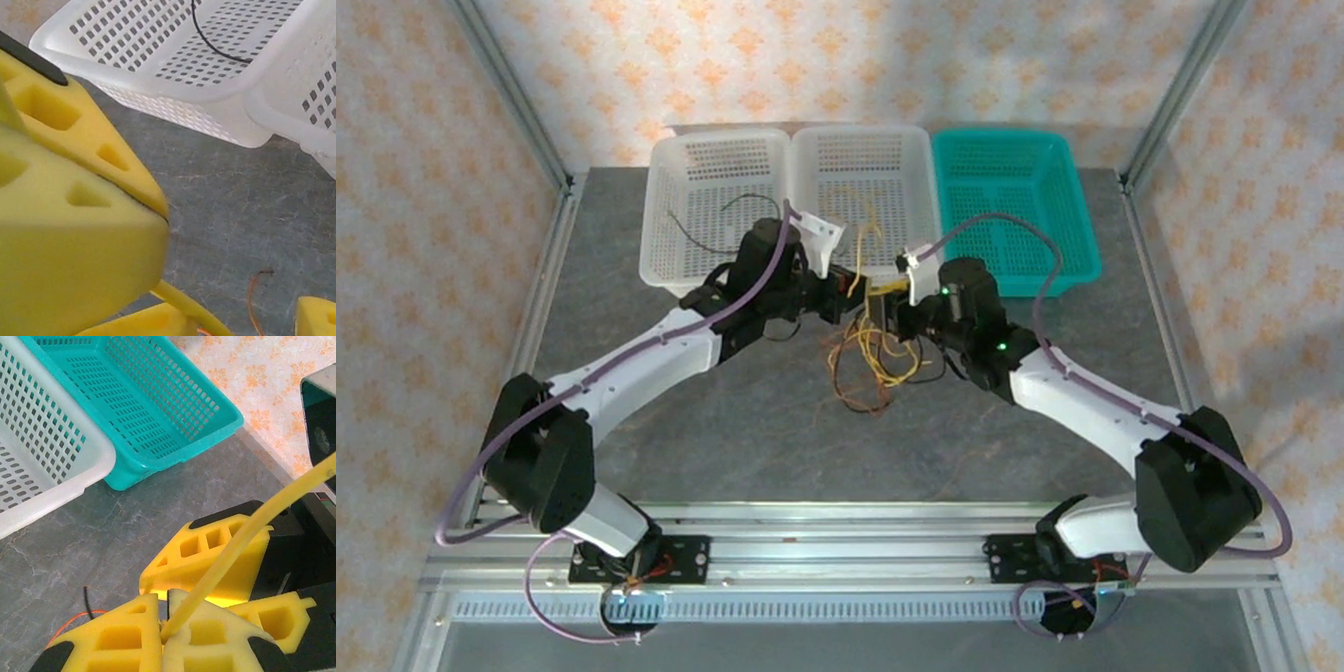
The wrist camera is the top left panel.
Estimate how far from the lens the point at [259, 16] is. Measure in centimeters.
47.0 cm
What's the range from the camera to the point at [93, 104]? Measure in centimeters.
8.9 cm
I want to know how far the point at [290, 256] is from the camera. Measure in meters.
0.296 m
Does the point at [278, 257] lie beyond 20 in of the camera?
no
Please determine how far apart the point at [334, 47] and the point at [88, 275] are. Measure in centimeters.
28.3 cm
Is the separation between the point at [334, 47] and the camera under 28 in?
yes
